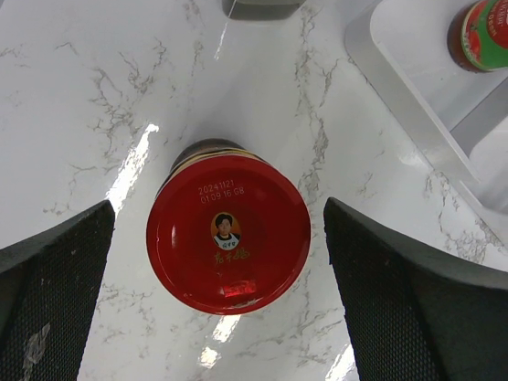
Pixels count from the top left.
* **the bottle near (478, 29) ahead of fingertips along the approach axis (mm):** 143
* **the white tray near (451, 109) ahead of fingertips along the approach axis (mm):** 128
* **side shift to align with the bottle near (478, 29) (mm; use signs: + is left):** -178
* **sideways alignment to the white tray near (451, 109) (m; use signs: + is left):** -0.183
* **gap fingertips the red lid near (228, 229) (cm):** 1.3
